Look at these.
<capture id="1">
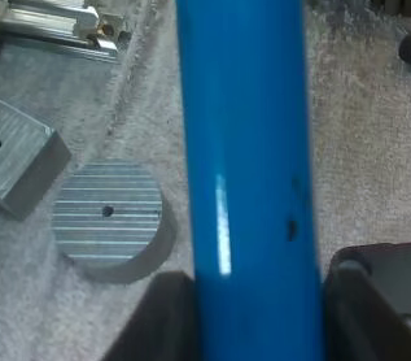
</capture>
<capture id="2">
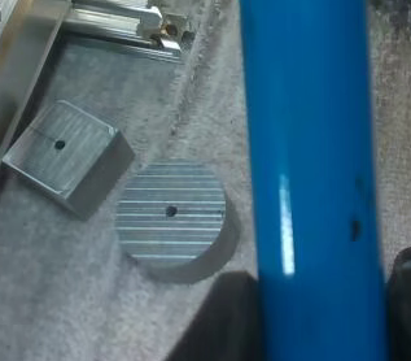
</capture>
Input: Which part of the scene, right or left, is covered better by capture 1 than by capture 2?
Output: right
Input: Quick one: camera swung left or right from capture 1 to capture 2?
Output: left
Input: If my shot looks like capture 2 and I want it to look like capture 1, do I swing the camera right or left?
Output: right
